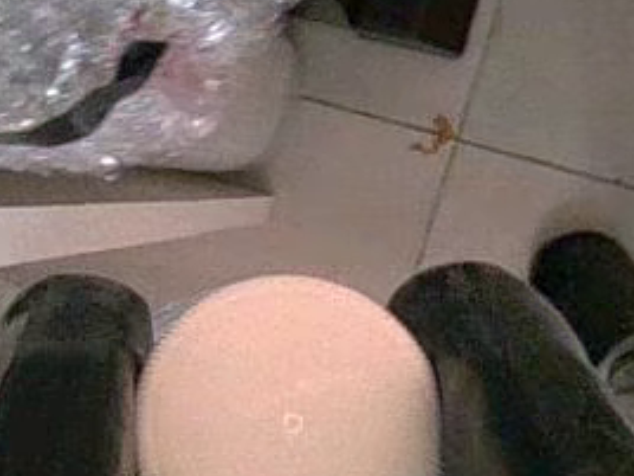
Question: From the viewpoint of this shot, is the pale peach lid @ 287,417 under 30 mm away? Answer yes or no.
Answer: no

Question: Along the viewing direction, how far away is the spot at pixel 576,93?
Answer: 624 mm

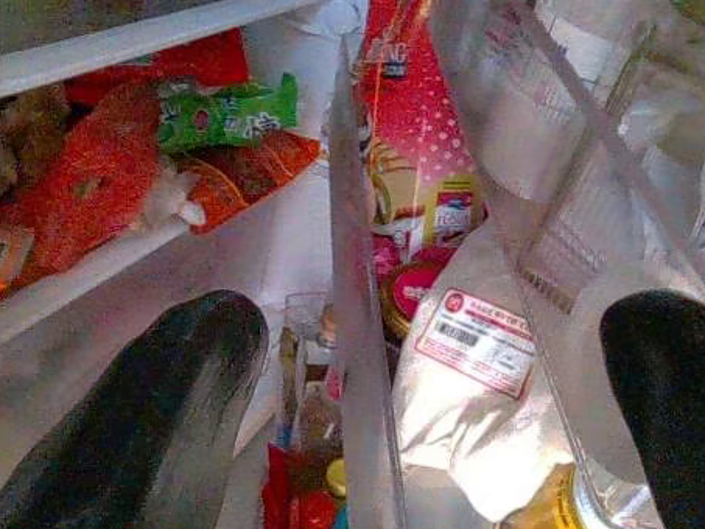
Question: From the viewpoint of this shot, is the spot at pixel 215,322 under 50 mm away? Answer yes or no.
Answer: no

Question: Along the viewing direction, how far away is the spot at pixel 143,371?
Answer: 73 mm

